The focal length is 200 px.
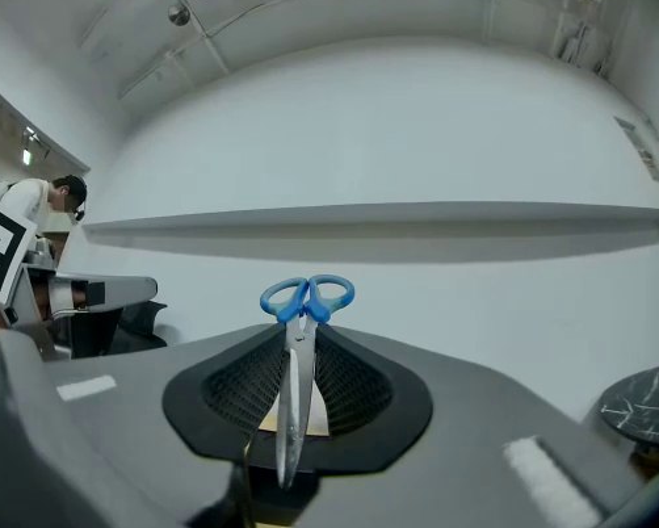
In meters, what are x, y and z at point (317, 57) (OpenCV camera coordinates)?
(-0.042, -1.490, 0.979)

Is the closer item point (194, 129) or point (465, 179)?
point (465, 179)

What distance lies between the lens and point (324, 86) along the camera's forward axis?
0.841m

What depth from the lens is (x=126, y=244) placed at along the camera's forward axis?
1.030 m

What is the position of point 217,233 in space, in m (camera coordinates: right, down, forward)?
(-0.563, -0.143, 0.890)

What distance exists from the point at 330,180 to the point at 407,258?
1.302 feet

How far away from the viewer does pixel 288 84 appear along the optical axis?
2.998ft

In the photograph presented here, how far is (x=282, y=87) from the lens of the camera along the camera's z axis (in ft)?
2.995

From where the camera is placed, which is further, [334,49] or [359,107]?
[334,49]

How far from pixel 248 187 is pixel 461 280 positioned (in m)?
0.886

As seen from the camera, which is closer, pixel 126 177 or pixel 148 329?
pixel 148 329

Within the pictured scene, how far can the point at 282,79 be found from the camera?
3.120ft

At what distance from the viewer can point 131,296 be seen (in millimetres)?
139

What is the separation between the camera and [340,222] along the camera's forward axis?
2.523ft

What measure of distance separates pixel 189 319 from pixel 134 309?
25.4 centimetres

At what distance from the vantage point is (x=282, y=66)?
3.349 feet

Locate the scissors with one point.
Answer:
[296,355]

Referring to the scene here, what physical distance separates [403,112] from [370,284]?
74.1 cm
